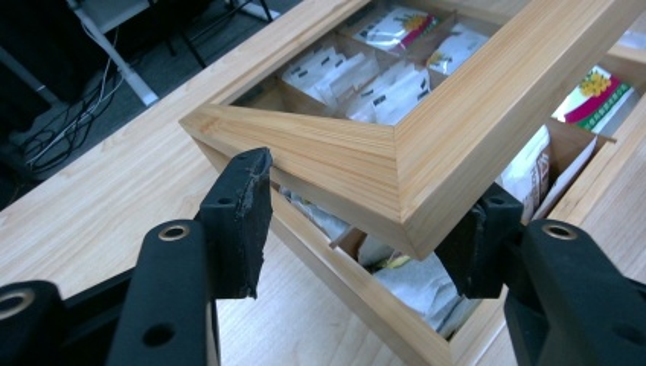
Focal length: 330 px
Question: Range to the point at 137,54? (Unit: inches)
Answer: 75.1 in

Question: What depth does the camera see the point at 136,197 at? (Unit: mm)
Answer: 327 mm

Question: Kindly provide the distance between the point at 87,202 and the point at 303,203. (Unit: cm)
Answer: 26.7 cm

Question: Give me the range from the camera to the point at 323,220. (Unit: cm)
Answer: 21.1 cm

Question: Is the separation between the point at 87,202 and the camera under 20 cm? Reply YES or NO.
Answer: NO

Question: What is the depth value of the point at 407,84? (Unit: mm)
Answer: 230 mm

